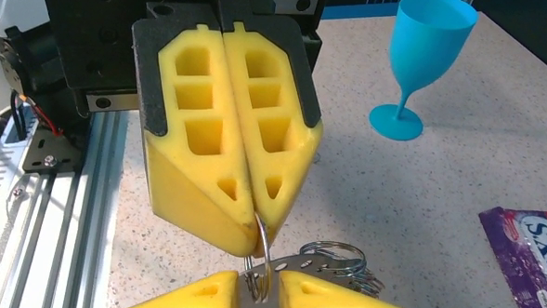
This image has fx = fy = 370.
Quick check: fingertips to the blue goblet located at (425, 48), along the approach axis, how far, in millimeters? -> 333 mm
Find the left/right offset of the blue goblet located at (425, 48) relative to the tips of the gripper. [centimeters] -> 18.1 cm right
